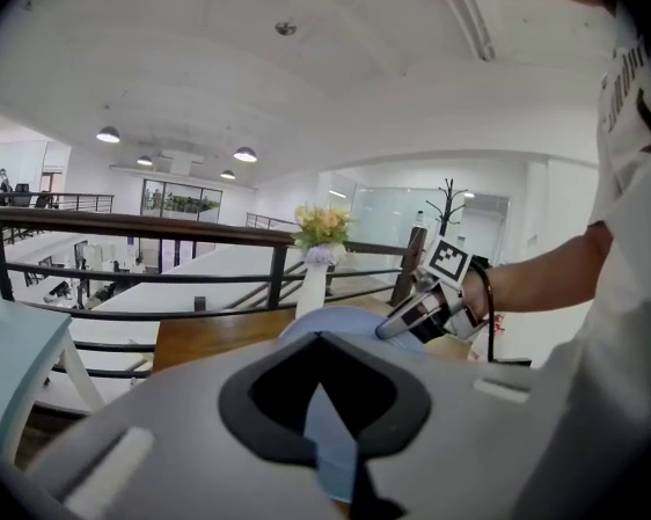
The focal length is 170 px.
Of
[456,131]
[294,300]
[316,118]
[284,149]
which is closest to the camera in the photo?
[456,131]

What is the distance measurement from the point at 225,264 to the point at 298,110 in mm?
3496

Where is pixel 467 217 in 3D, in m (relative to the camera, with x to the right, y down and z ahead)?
(4.097, -1.171, 4.215)

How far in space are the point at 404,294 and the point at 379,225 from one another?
2.63 meters

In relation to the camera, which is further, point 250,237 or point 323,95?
point 323,95

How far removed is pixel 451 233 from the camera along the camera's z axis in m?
3.07

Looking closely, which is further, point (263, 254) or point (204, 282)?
point (263, 254)

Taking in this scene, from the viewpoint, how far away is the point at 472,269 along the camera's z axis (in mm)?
239

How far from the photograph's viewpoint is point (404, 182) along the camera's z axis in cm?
362.6

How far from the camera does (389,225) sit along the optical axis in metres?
4.03

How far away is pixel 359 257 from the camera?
4.55 m

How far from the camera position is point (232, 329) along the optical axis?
47.6cm

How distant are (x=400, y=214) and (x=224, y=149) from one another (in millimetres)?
5580

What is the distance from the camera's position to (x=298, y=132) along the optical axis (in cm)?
355.5

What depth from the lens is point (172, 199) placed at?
4549 millimetres

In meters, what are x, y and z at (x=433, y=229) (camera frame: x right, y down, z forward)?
(2.258, -0.602, 3.317)

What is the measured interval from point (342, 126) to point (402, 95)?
1141 millimetres
